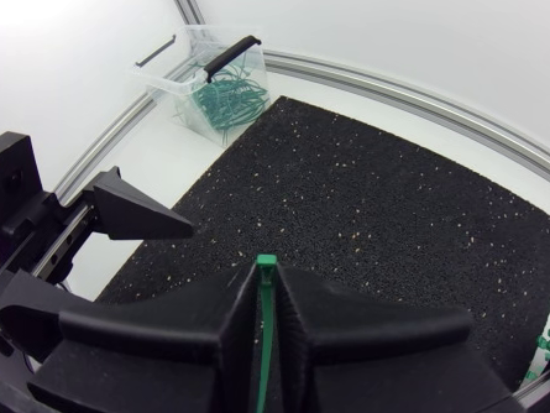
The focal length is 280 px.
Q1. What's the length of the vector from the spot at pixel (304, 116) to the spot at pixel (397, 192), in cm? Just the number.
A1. 22.5

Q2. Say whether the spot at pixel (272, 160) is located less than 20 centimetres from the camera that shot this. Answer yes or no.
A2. no

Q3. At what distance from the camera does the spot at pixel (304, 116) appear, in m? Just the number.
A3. 0.499

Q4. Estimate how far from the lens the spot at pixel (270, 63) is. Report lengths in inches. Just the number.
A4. 24.3

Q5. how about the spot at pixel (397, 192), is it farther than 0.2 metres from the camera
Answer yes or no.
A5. yes

